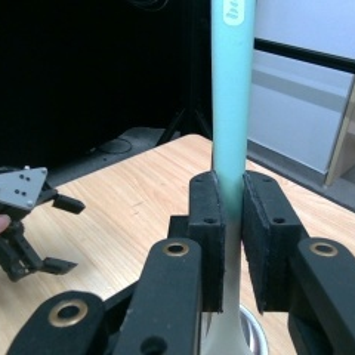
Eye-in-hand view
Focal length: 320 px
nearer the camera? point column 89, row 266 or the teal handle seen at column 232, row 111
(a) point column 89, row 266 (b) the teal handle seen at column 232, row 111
(b)
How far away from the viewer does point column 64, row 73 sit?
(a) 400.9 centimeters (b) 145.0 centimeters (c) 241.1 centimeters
(b)
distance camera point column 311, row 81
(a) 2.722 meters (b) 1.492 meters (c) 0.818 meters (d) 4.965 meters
(b)
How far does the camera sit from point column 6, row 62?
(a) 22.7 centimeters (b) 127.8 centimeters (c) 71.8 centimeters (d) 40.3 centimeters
(b)
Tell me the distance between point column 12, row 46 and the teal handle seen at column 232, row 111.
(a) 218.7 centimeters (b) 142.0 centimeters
(b)
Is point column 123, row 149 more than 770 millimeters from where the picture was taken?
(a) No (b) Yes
(b)
